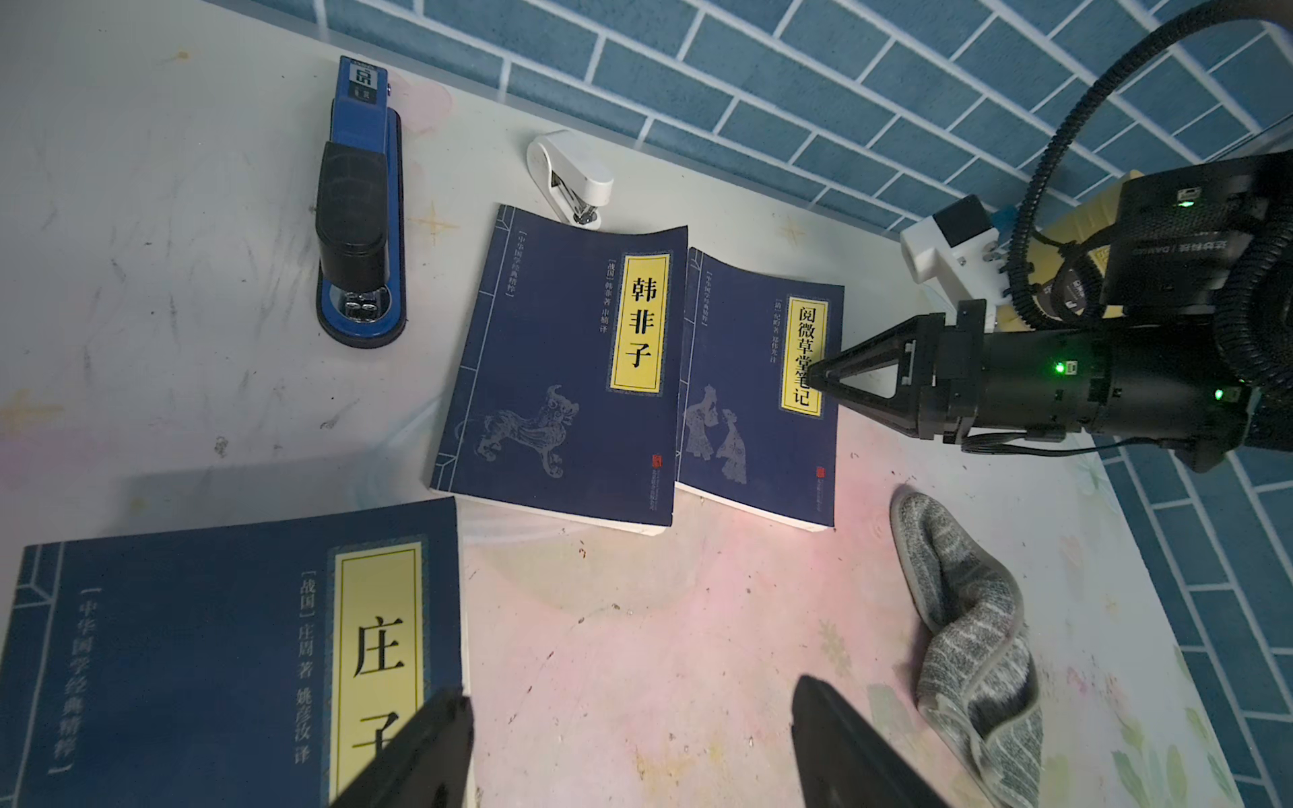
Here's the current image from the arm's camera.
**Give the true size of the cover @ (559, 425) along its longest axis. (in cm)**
It comes to about 17.9 cm.

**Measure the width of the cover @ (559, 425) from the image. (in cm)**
12.6 cm, roughly.

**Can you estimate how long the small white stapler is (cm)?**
Probably 6.1 cm.

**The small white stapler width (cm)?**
Roughly 4.3 cm.

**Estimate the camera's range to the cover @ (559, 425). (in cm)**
Maybe 25.9 cm.

